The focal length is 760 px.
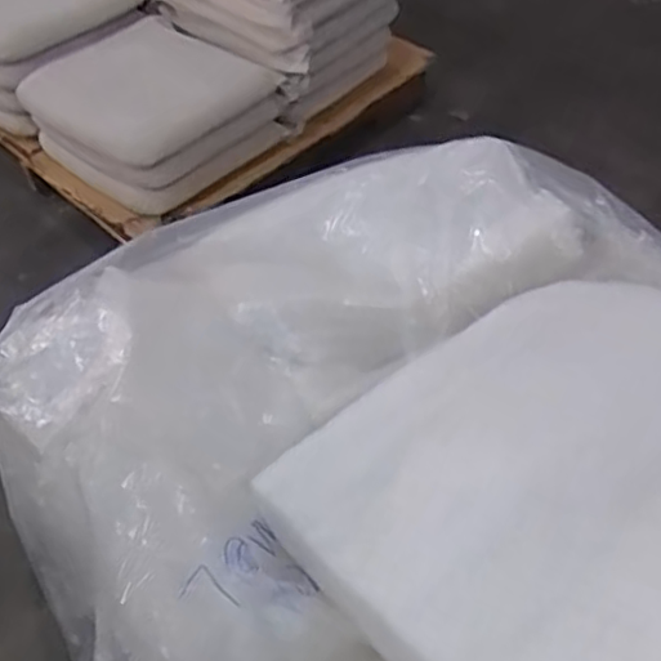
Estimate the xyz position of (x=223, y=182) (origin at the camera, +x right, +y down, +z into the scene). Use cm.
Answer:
(-22.8, -31.6, 163.5)

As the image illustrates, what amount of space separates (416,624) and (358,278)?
566 mm

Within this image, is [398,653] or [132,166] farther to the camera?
[132,166]

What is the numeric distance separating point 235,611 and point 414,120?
158.8cm

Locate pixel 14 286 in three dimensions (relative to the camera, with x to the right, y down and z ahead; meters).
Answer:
(-0.697, -0.096, 1.691)

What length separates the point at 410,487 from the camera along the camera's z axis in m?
0.868

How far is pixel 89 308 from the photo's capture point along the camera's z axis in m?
0.969

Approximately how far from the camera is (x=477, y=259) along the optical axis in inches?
46.43

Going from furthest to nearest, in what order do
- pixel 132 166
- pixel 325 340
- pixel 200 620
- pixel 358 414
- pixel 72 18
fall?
pixel 72 18, pixel 132 166, pixel 325 340, pixel 358 414, pixel 200 620

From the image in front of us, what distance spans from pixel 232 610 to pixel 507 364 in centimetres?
44.7

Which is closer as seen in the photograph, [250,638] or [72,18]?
[250,638]

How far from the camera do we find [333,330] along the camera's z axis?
110.5 centimetres

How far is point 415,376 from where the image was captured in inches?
38.60

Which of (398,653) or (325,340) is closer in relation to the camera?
(398,653)

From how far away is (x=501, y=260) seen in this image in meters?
1.174

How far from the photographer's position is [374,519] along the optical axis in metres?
0.843

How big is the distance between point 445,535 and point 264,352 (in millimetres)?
377

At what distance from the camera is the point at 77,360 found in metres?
0.942

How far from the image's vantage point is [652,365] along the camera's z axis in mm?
899

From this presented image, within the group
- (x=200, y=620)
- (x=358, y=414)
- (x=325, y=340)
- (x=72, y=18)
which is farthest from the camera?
(x=72, y=18)

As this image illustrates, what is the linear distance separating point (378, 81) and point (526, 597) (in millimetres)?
1456

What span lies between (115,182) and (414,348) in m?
0.875

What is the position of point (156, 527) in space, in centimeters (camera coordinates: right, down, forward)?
(-17.9, 20.4, 78.4)
